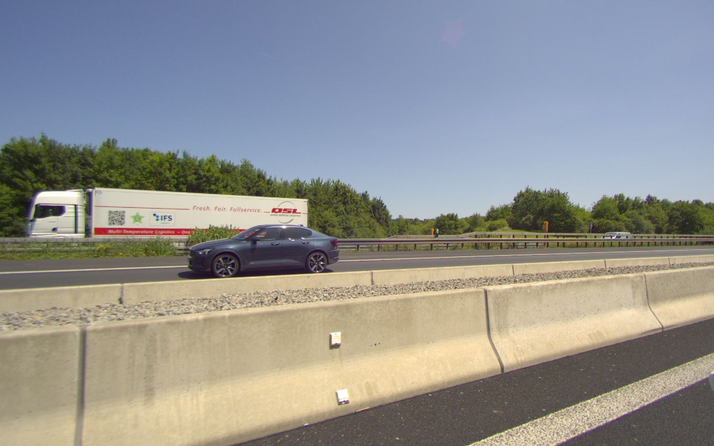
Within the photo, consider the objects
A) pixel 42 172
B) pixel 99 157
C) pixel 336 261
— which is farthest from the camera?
pixel 99 157

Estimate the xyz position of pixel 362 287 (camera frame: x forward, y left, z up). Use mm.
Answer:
(5456, -85, -906)

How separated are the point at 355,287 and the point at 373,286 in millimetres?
375

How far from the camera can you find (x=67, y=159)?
43738 millimetres

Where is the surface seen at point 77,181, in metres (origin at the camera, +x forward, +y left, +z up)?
(42.50, 31.15, 4.48)

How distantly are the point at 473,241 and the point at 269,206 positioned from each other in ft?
48.4

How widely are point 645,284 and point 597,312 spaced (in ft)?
4.88

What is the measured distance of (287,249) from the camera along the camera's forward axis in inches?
447

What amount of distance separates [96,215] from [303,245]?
690 inches

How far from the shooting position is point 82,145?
142 ft

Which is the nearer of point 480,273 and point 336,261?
point 480,273

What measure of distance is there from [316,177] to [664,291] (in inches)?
2572

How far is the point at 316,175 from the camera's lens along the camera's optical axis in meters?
69.5

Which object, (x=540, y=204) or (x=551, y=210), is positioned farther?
(x=540, y=204)

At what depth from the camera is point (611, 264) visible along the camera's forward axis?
9.77 meters

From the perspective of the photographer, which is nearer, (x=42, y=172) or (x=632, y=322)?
(x=632, y=322)

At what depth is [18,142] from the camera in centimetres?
3952

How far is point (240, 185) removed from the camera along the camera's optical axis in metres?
55.0

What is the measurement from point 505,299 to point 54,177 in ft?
161

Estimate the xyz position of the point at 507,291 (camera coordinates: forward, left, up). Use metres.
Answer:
(4.23, -1.71, -0.75)

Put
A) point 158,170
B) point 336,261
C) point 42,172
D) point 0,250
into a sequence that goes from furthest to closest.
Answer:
point 158,170, point 42,172, point 0,250, point 336,261

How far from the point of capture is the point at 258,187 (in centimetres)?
5583

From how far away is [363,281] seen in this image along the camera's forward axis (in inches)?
242
